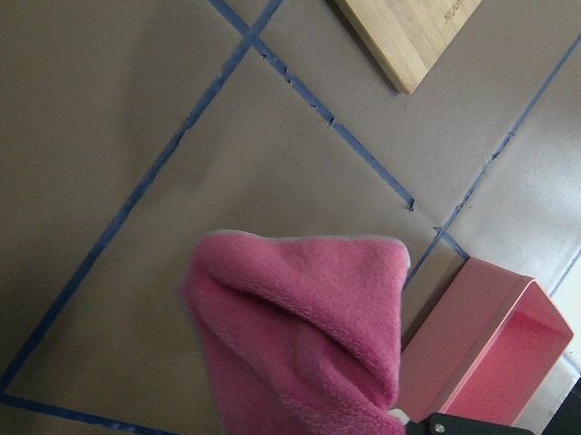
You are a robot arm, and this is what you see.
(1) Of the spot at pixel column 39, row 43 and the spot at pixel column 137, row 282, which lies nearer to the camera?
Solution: spot at pixel column 39, row 43
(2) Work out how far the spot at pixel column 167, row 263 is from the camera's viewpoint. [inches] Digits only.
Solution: 17.3
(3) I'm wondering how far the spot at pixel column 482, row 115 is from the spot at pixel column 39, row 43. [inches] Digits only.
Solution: 20.5
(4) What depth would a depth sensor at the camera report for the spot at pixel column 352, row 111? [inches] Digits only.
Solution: 19.4
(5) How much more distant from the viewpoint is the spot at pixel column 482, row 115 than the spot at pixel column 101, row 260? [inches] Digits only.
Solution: 7.8
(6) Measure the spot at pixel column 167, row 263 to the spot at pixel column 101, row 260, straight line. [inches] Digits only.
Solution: 2.4
